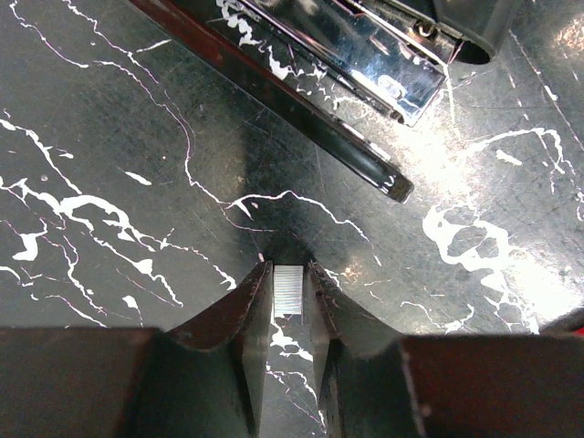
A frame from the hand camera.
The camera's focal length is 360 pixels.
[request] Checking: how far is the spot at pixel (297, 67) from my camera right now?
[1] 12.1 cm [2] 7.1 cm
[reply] 1
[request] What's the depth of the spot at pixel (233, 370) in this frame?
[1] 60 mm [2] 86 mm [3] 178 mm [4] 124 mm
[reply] 1
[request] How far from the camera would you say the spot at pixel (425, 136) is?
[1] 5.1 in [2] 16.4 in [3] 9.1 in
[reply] 1
